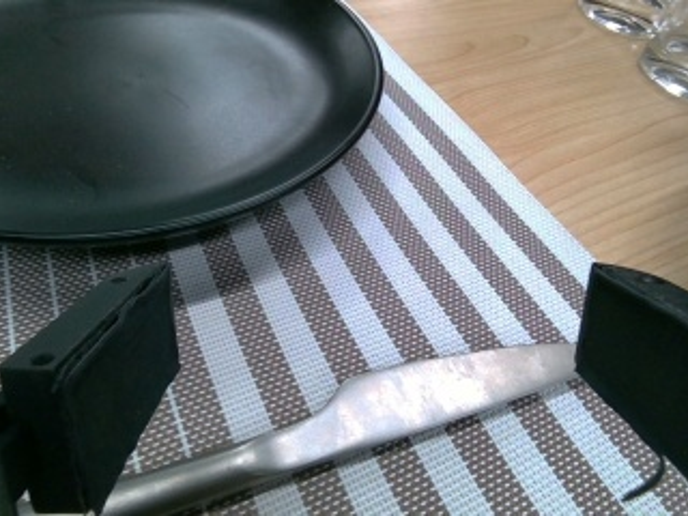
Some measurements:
Let me check the distance from pixel [72, 289] to pixel [652, 362].
Options: 33.6 cm | 23.0 cm | 10.7 cm | 15.7 cm
=> 15.7 cm
From this vantage point, how far off is pixel [224, 207]?
Options: 14.1 cm | 7.2 cm | 55.1 cm | 27.9 cm
=> 14.1 cm
Tell me how far into the scene pixel [652, 362] sits, measured from the camera.
Options: 7.9 cm | 12.4 cm
=> 7.9 cm
